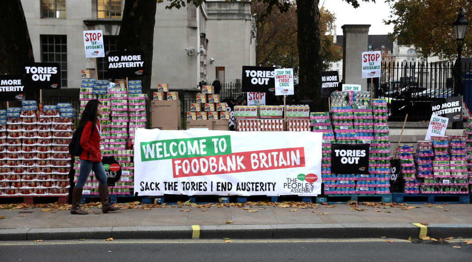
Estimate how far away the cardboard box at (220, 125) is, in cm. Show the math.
Edges: (212, 124), (228, 124)
True size ~ 35.0 cm
Size in pixels = 228 - 212 = 16 px
Focal length ~ 500 px
Distance = focal length * true size / size in pixels = 500 * 35.0 / 16 = 1093.8 cm
